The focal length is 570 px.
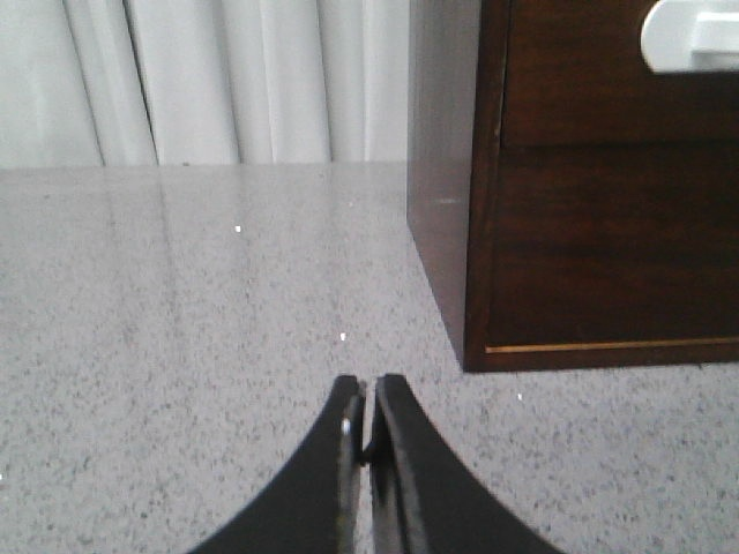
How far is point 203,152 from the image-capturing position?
756mm

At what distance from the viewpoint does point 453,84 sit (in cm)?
29.2

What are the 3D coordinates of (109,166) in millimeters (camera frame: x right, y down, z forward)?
(-345, -115, 758)

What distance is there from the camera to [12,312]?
1.230ft

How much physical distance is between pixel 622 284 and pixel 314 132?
542 mm

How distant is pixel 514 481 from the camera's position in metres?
0.229

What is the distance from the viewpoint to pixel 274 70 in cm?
71.8

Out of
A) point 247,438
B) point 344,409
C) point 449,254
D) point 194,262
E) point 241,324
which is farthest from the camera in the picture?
point 194,262

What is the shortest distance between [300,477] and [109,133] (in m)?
0.767

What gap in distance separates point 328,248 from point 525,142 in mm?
245

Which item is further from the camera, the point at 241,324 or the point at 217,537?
the point at 241,324

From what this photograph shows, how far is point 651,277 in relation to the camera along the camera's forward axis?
0.283 metres

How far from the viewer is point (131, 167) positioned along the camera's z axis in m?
0.748

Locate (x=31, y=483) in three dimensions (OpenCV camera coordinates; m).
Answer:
(-0.138, 0.093, 0.234)

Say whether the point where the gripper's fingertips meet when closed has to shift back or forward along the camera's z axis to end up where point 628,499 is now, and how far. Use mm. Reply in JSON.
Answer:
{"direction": "forward", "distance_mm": 104}

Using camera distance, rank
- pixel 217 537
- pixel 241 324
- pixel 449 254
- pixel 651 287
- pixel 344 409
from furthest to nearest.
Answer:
pixel 241 324
pixel 449 254
pixel 651 287
pixel 344 409
pixel 217 537

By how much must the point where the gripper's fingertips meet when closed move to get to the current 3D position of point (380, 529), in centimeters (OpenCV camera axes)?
(0.2, 1.4, -1.9)

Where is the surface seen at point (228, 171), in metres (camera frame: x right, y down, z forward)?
(-0.181, -0.105, 0.726)

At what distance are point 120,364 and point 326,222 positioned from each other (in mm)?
258

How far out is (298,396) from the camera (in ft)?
0.932

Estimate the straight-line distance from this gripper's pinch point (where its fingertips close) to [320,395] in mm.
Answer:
173

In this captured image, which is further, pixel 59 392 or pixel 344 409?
pixel 59 392

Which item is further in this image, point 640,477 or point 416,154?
point 416,154

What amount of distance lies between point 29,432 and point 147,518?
8.8 centimetres

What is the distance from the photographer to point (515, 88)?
0.809 ft

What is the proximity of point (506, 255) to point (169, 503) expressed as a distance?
18.0 centimetres

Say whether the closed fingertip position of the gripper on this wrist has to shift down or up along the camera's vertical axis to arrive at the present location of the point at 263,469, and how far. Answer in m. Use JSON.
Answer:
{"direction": "down", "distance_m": 0.056}
